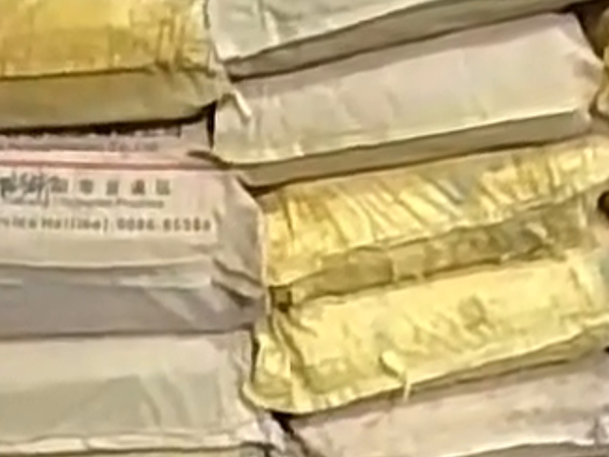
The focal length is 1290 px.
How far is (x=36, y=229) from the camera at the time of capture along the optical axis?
1.296m

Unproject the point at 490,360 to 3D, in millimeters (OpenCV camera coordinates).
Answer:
(194, 137, 1374)

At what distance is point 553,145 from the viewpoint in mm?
1302

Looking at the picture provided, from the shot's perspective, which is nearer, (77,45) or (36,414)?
(77,45)

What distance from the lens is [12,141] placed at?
4.209 ft

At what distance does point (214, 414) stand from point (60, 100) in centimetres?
36.8

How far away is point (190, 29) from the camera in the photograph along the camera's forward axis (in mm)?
1224

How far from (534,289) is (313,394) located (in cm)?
25.5

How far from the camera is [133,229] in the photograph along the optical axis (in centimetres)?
129.9

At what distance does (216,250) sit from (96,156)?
15.5 cm

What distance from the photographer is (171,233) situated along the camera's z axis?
1.300 metres

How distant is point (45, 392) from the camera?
1.364 m

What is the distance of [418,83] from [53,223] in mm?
401

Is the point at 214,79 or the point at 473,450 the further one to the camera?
the point at 473,450

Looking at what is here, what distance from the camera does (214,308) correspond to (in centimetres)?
134.1

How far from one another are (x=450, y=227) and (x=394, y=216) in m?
0.059

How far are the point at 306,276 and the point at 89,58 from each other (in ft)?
1.049

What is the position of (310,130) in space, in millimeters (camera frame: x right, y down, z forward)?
(6, -99, 1288)

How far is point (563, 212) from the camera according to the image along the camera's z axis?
1.327 m

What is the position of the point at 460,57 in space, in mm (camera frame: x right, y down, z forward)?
(156, -172, 1288)
